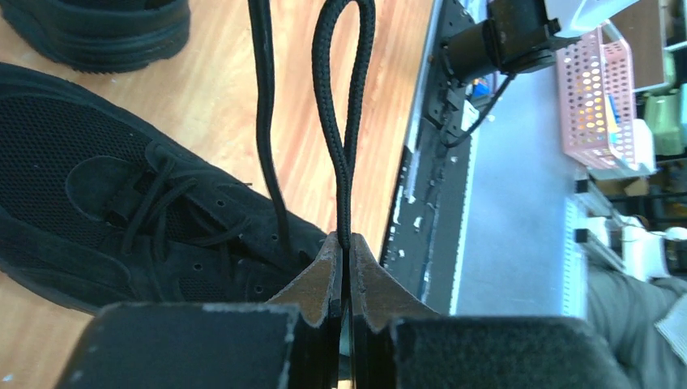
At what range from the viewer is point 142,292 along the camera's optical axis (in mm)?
159

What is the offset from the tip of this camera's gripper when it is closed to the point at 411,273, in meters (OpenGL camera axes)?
(0.069, -0.065, -0.234)

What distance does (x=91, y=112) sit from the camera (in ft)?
0.501

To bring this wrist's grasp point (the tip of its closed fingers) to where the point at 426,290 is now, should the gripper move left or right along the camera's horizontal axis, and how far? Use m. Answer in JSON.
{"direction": "right", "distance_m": 0.087}

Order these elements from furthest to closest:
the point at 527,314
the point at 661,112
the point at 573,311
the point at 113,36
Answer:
the point at 661,112, the point at 573,311, the point at 527,314, the point at 113,36

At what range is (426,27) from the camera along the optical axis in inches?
17.67

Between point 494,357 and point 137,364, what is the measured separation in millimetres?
32

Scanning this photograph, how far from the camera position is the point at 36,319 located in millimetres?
187

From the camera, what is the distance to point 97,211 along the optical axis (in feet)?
0.491

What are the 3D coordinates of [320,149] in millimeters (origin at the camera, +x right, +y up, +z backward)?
(-27, 44, -318)

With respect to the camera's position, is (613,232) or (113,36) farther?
(613,232)

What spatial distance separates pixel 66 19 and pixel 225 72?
109mm

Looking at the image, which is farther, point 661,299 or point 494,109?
point 661,299

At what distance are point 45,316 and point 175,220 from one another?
104 mm

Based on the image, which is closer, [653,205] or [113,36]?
[113,36]

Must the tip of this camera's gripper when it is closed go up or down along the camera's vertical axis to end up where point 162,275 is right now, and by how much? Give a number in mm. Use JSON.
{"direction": "down", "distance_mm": 18}

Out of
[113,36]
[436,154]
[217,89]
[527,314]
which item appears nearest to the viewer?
[113,36]

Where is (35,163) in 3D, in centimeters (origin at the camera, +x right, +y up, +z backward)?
(-12.7, 1.4, -14.0)

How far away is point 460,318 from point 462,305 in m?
0.436

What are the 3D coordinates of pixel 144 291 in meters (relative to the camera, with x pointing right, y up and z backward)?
(-0.094, -0.043, -0.159)

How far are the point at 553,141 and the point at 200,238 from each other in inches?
28.17

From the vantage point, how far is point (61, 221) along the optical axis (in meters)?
0.144

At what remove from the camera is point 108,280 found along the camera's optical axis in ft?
0.506

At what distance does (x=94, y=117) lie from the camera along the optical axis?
6.01 inches

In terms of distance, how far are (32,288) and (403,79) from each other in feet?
1.213

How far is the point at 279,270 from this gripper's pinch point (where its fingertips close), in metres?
0.041

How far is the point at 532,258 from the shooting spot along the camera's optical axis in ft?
1.881
